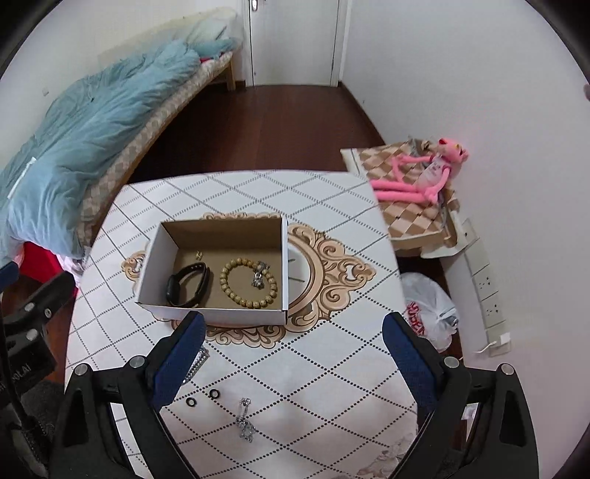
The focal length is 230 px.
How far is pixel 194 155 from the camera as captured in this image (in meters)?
1.16

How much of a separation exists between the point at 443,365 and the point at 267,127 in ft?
5.01

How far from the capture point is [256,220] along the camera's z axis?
0.910 feet

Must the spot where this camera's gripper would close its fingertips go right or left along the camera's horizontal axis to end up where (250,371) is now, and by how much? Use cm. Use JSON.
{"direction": "left", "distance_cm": 5.3}

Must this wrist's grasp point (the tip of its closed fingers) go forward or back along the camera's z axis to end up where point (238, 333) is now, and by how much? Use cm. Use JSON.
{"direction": "forward", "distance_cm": 13.9}

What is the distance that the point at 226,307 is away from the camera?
0.929ft

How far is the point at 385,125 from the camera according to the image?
1.11 m

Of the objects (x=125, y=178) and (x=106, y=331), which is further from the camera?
(x=125, y=178)

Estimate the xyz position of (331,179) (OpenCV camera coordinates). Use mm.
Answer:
(72, -134, 417)

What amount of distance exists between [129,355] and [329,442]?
0.29 metres

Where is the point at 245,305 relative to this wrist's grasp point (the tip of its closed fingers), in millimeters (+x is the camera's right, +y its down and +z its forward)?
(-65, 35, 154)

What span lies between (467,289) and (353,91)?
177.6 cm

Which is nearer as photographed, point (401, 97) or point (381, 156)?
point (381, 156)

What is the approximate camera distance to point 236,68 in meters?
1.63

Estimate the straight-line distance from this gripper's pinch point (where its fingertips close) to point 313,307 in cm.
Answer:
16.7

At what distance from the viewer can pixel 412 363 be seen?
0.07 m

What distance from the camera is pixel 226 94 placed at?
170.1 cm

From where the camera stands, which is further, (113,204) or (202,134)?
(202,134)

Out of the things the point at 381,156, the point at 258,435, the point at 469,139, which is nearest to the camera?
the point at 258,435

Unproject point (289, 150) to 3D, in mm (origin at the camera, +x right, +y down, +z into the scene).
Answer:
(-27, -554, 1181)

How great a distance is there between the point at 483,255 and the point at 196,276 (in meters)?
0.73

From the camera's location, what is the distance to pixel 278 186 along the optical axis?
0.40 m

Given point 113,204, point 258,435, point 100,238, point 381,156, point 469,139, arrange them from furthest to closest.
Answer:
point 381,156 > point 469,139 > point 113,204 > point 100,238 > point 258,435

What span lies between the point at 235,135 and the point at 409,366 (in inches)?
58.11

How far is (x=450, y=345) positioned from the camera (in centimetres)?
59.0

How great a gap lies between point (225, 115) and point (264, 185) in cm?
144.2

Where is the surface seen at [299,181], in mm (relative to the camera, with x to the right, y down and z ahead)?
(10, -129, 412)
